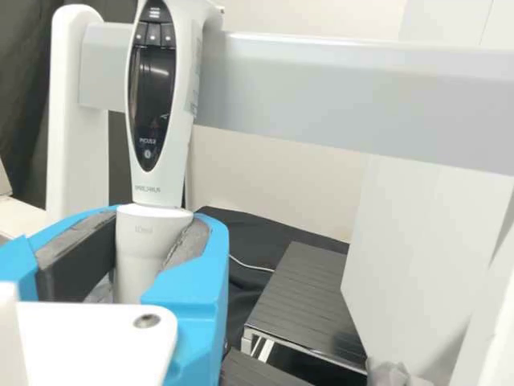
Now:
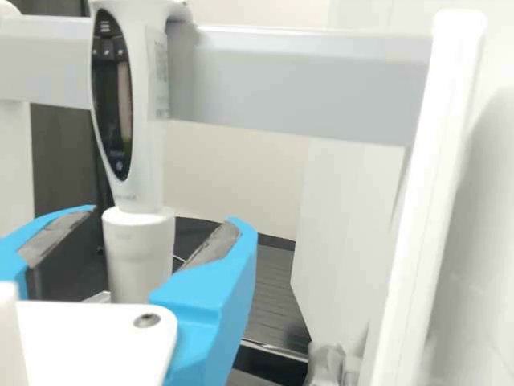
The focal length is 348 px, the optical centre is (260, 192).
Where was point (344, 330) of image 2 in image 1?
[407, 348]
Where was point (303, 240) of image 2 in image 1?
[357, 249]
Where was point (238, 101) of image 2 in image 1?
[327, 116]
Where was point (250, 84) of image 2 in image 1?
[343, 98]
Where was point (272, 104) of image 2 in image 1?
[366, 121]
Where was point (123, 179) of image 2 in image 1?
moved
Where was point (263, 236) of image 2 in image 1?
[304, 233]
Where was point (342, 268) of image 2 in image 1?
[408, 283]
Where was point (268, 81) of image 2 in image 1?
[363, 96]
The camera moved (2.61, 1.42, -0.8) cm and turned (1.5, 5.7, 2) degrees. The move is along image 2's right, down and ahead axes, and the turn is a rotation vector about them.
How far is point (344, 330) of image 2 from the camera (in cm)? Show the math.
In image 1: (407, 348)
Lens distortion: small
Corrected for the turn = (407, 348) rotated by (-1.5, -5.7, -2) degrees = (374, 349)
Shift in x = 374 - 344 = 30 px
Pixels from centre = 374 - 260 = 114 px
Depth = (focal length × move right - pixels from centre × move ahead) / shift = (348 × 2.61 - 114 × (-0.8)) / 30 = (908.28 - (-91.2)) / 30 = 999.48 / 30 = 33.3 cm
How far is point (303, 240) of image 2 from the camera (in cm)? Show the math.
In image 1: (357, 249)
Lens distortion: small
Corrected for the turn = (357, 249) rotated by (-1.5, -5.7, -2) degrees = (323, 254)
Shift in x = 323 - 303 = 20 px
Pixels from centre = 323 - 260 = 63 px
Depth = (focal length × move right - pixels from centre × move ahead) / shift = (348 × 2.61 - 63 × (-0.8)) / 20 = (908.28 - (-50.4)) / 20 = 958.68 / 20 = 47.9 cm
